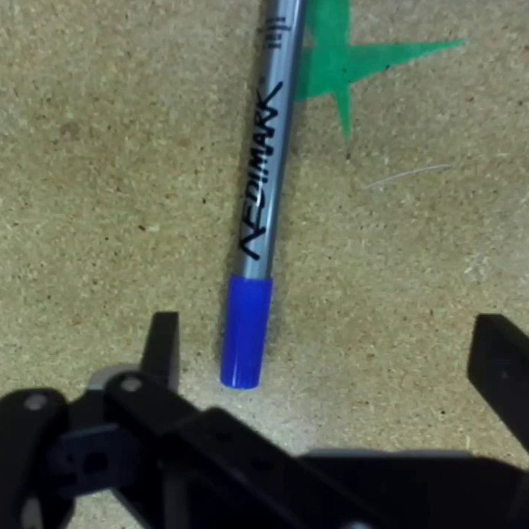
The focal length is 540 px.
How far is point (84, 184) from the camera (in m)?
0.221
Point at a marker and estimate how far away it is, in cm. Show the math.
Location: (248, 283)
Endpoints: (244, 191), (279, 195)
Apparent span = √((279 - 244)² + (195 - 191)²) = 35 px
Physical span ≈ 1.4 cm
Depth = focal length · physical span / apparent span = 540 · 1.4 / 35 = 21.6 cm
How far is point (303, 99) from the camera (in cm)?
22.1
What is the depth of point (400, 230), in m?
0.234
